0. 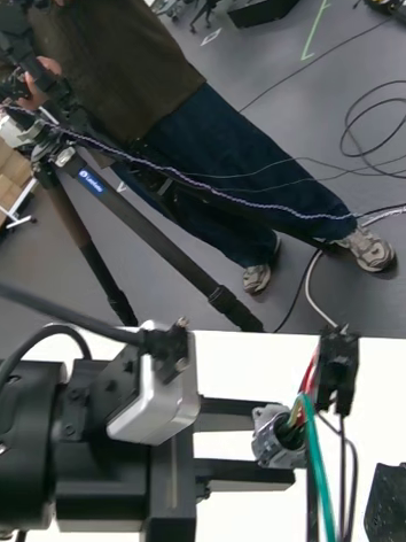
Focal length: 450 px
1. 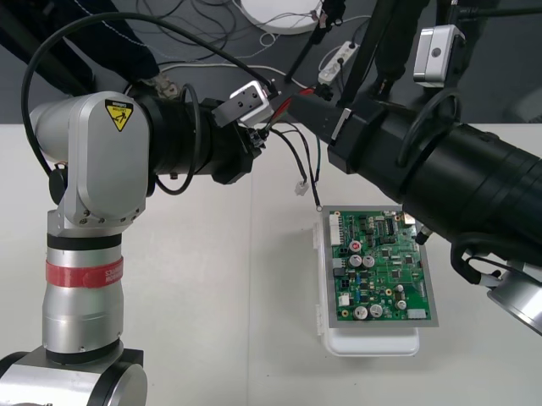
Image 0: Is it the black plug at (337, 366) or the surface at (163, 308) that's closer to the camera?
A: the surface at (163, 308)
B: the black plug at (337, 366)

B

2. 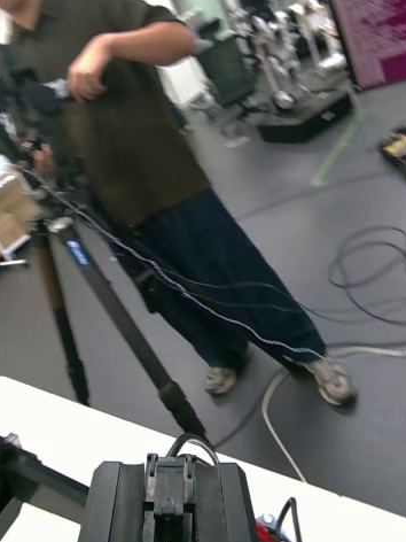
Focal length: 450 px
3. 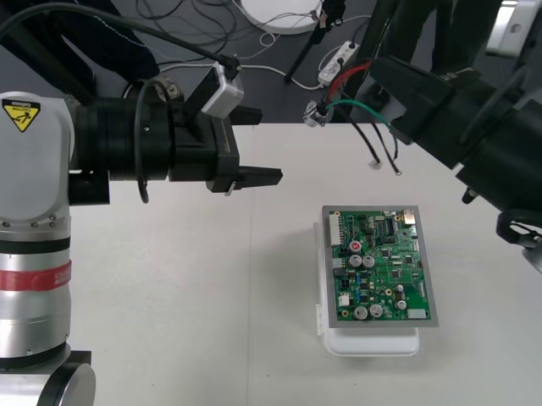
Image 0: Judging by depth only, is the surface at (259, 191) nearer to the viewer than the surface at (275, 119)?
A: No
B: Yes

B

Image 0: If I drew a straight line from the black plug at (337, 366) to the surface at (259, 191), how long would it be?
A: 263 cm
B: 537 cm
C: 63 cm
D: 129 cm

D

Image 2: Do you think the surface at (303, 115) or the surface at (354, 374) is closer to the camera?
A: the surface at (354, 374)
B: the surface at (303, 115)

A

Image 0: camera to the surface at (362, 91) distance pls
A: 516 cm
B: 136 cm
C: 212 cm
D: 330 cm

C

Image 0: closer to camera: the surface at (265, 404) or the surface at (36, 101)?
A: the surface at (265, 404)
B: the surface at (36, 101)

A

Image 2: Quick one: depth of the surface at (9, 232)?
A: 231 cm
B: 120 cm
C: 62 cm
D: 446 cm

D

